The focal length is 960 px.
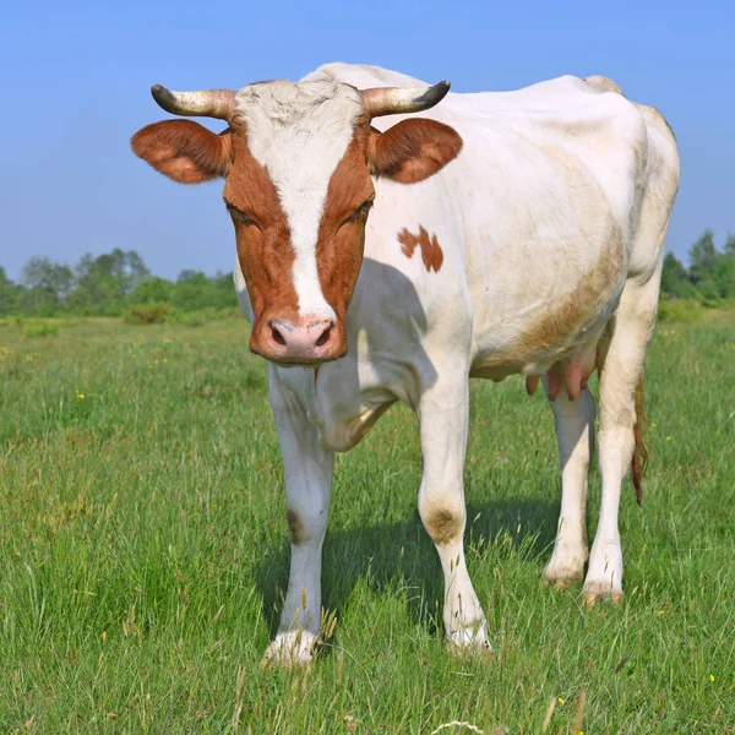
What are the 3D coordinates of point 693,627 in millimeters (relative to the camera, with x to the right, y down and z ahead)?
(1312, 1046, 3857)

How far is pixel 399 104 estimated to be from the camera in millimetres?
3318

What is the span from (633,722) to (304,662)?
49.2 inches

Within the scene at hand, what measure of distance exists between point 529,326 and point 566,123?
144 cm

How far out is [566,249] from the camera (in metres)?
4.72

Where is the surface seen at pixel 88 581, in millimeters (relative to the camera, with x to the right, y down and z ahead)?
(-1100, 844, 3789)

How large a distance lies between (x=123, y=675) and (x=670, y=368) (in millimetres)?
8842

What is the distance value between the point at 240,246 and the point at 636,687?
6.88ft

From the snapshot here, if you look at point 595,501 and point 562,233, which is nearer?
point 562,233

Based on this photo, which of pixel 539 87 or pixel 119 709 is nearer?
pixel 119 709

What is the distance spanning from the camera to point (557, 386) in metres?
5.70

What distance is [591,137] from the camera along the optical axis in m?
5.39

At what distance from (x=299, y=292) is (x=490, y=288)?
1.50m

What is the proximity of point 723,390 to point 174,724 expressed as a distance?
7.36 m

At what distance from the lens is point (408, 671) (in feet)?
10.8

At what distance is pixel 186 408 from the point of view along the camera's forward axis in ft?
26.5

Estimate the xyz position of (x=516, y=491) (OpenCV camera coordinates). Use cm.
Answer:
(94, 79, 608)

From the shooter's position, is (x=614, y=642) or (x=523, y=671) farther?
(x=614, y=642)

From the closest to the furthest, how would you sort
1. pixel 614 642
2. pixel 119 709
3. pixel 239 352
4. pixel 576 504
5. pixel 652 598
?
pixel 119 709
pixel 614 642
pixel 652 598
pixel 576 504
pixel 239 352

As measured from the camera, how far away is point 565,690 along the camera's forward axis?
3.23 meters

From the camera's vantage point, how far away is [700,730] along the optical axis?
324 centimetres

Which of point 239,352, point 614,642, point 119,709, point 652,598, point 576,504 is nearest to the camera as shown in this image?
point 119,709

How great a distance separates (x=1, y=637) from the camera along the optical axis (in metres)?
3.43
